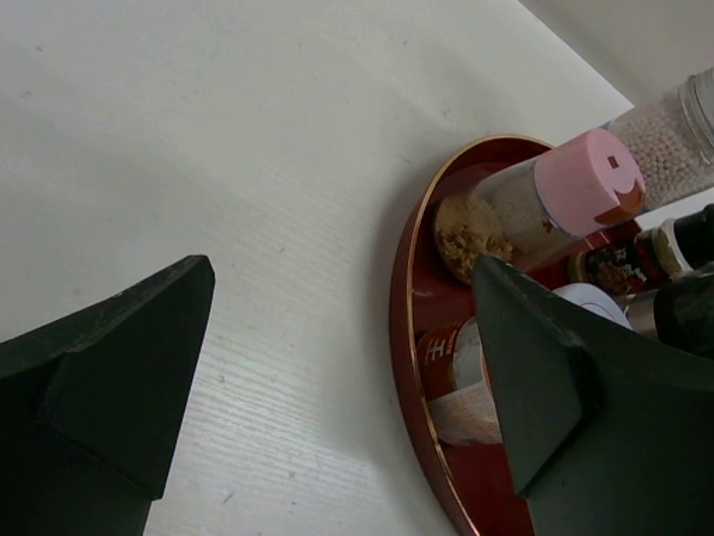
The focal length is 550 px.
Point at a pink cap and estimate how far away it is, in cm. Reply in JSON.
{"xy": [589, 184], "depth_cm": 25.9}
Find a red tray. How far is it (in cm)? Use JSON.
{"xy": [469, 479], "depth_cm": 28.0}
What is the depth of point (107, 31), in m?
0.262
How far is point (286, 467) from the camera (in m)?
0.233
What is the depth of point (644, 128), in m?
0.298
